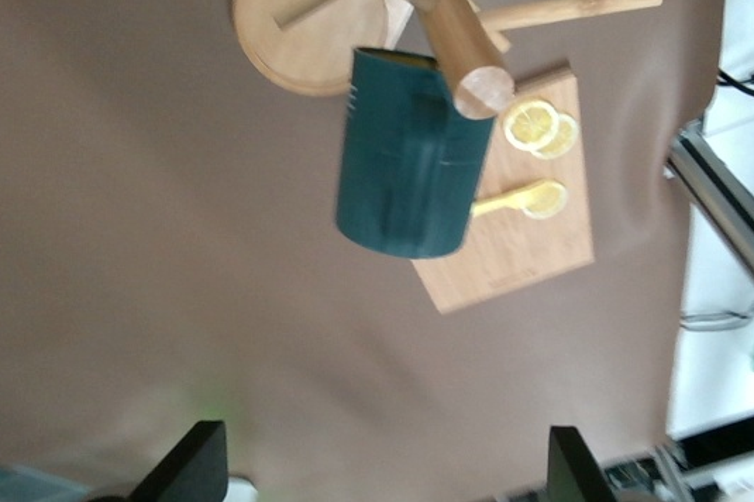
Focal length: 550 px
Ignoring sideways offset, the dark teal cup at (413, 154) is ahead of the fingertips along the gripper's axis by 9 centimeters.
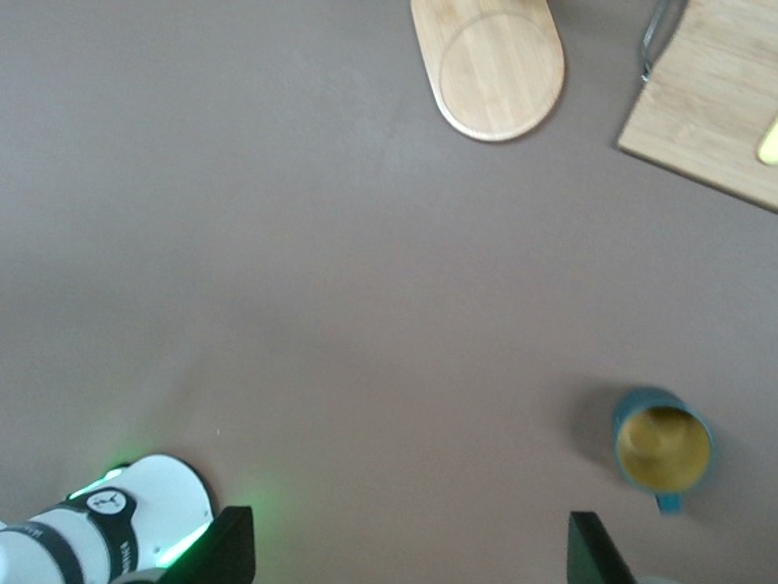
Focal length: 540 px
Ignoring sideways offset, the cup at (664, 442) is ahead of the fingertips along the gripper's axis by 36 centimeters.
